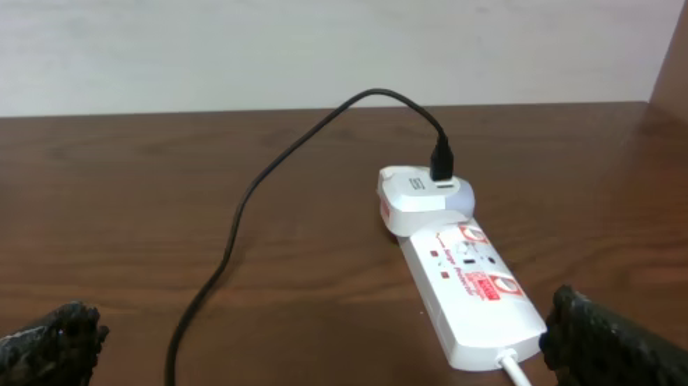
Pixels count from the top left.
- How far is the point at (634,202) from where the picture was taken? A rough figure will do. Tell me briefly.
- Depth: 47 cm.
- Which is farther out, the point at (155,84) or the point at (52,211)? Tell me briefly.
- The point at (155,84), I'd say.
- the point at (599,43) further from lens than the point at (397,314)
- Yes
